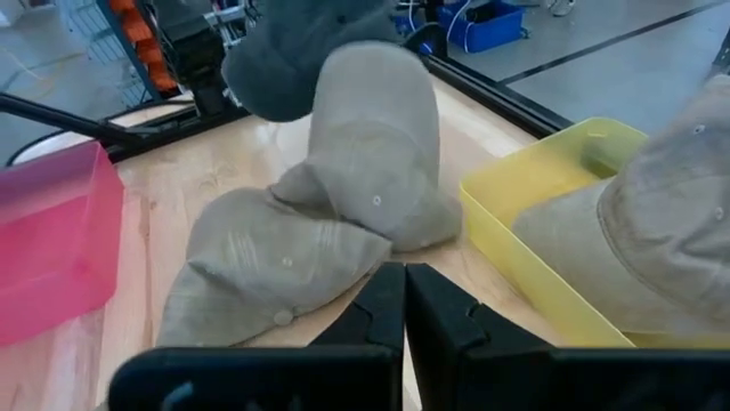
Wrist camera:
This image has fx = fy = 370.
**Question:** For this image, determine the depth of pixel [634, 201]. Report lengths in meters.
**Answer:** 0.265

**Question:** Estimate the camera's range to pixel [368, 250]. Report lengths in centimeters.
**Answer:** 33.5

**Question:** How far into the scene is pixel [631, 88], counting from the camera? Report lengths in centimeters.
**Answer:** 204.5

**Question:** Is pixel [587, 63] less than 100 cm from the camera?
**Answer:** nope

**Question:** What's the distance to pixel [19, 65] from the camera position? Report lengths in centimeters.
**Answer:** 337.1

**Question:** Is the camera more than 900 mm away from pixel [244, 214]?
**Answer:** nope

